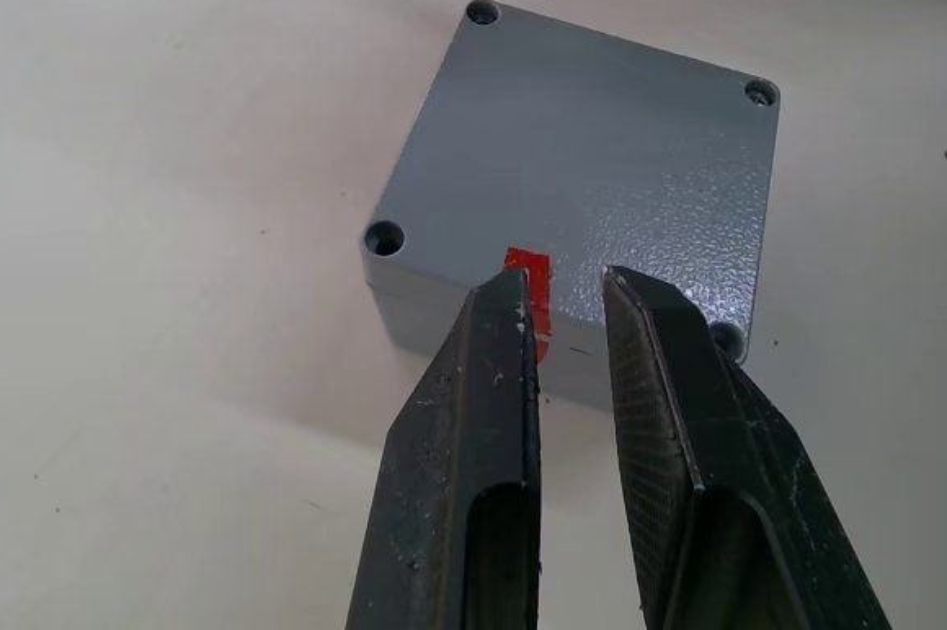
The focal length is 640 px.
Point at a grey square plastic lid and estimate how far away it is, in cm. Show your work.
Pixel: (590, 149)
Opposite edges: (411, 130), (763, 223)
Size in pixels = √((763 - 411)² + (223 - 130)²) = 364 px
Real size ≈ 7.7 cm
Depth = focal length · real size / size in pixels = 640 · 7.7 / 364 = 13.5 cm
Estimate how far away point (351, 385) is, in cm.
16.3
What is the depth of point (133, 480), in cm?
15.1
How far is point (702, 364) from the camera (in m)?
0.070
